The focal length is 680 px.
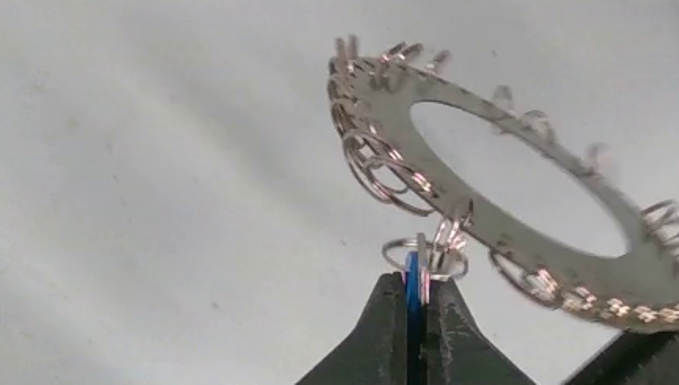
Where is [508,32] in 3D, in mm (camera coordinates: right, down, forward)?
(99, -94, 389)

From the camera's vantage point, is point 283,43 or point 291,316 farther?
point 291,316

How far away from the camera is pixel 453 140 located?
0.403 metres

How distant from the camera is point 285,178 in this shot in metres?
0.417

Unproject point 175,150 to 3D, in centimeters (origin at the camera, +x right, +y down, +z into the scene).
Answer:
(-9.6, -2.5, 42.0)

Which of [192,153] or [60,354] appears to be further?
[60,354]

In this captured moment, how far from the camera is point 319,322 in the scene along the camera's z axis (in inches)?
17.02

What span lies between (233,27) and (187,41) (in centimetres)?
2.8

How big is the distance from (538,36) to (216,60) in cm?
18.9

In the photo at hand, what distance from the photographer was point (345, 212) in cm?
41.8

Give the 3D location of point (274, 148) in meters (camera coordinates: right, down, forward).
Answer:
(-0.038, -0.026, 0.414)

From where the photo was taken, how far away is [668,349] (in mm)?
413

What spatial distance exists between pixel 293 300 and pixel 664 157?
0.810 feet

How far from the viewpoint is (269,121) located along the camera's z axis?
1.350 feet

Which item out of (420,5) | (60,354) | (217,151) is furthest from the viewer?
(60,354)

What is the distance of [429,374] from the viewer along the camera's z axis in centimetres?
9.0

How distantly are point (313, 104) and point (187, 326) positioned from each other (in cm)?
16.1

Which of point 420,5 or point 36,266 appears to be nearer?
point 420,5

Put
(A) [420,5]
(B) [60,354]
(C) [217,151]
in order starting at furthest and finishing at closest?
1. (B) [60,354]
2. (C) [217,151]
3. (A) [420,5]

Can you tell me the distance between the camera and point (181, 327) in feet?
1.445

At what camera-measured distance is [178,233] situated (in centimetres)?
42.9

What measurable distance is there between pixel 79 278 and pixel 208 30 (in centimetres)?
17.3

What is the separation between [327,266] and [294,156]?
71 millimetres
